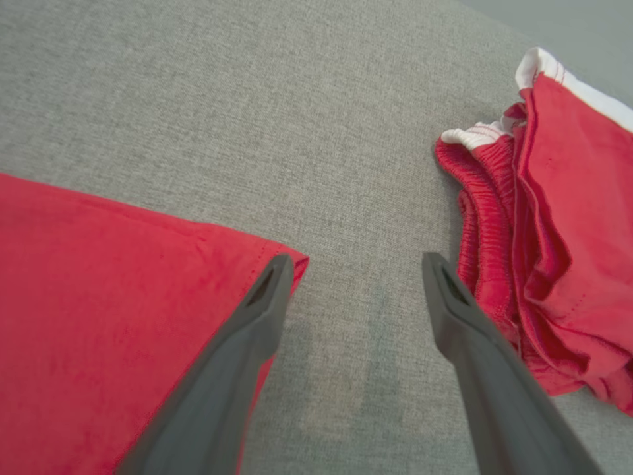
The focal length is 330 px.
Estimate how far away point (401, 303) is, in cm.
15.6
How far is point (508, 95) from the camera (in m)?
0.222
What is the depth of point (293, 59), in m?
0.173
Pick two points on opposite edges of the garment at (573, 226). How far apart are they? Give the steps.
Actual size ≈ 17.7 cm
Opposite edges: (539, 49), (608, 401)
Size in pixels = √((608 − 539)² + (401 − 49)²) = 359 px
